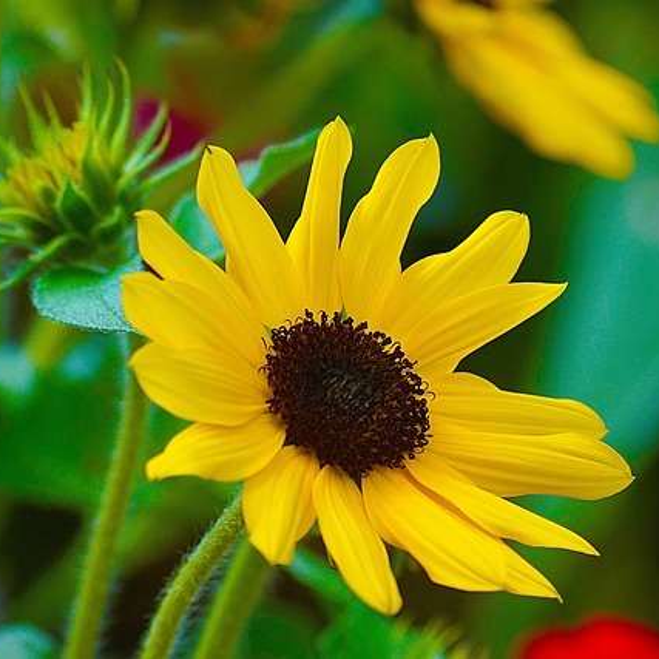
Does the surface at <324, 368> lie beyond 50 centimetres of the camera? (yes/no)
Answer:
No
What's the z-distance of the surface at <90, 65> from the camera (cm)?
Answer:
Its depth is about 42.9 centimetres.
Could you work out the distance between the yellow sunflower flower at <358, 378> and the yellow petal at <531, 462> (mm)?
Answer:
Roughly 29 millimetres in a straight line.
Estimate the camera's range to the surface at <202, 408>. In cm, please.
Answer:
The surface at <202, 408> sits about 26.2 centimetres away.
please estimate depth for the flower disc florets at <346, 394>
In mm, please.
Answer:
294 millimetres, roughly.
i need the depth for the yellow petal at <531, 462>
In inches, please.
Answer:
11.1 inches or so.
